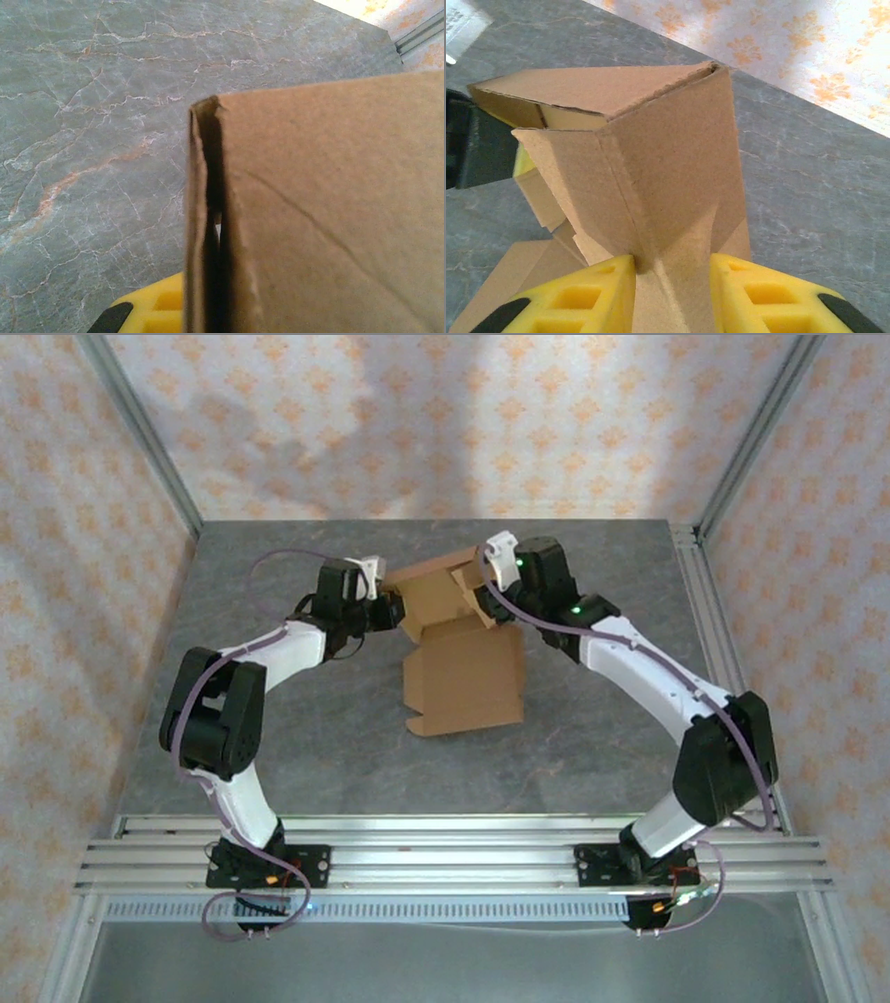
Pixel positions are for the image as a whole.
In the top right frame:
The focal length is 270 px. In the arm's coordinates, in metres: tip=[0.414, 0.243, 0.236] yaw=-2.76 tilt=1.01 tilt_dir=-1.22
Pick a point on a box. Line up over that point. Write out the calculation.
Box: at (668, 153)
Where the gripper would land: (672, 266)
Offset right in the picture ≈ -0.002 m
Offset up in the picture ≈ 0.024 m
Picture right, in the arm's axes = (cos(yaw), sin(yaw)) = (cos(-2.76), sin(-2.76)) = (-0.928, -0.372)
Picture up, in the arm's axes = (-sin(yaw), cos(yaw)) = (0.372, -0.928)
Move = offset right * picture right + offset up * picture up = -0.002 * (-0.928, -0.372) + 0.024 * (0.372, -0.928) = (0.011, -0.022) m
Goal = tip + move = (0.414, 0.243) + (0.011, -0.022) = (0.425, 0.221) m
Length of the move = sqrt(0.011^2 + (-0.022)^2) = 0.025 m
Lined up before the move (within 0.02 m)? 0.025 >= 0.02, so no
